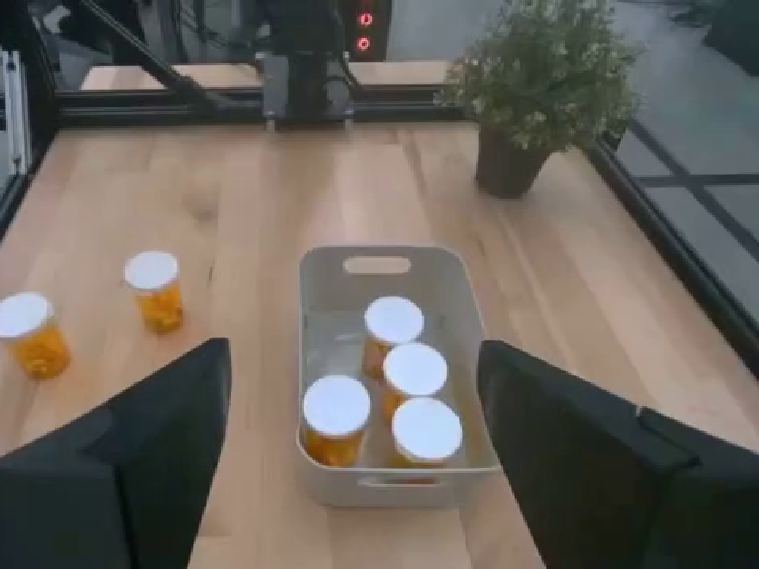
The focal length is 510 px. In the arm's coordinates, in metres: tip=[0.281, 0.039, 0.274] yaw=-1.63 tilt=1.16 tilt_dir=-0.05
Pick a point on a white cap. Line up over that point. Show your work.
White cap: pixel (336, 397)
Where the gripper would land: below the image
Gap right in the image ≈ 0.006 m
Gap up in the image ≈ 0.128 m
Image right, in the arm's axes = (cos(yaw), sin(yaw)) = (cos(-1.63), sin(-1.63)) = (-0.059, -0.998)
Image up, in the arm's axes = (-sin(yaw), cos(yaw)) = (0.998, -0.059)
Move = gap right × image right + gap up × image up = 0.006 × (-0.059, -0.998) + 0.128 × (0.998, -0.059) = (0.127, -0.014) m
New position = tip + move = (0.281, 0.039) + (0.127, -0.014) = (0.408, 0.025) m
Distance to move = √(0.127² + (-0.014)²) = 0.128 m
Lined up before the move (within 0.02 m)? 0.128 ≥ 0.02, so no
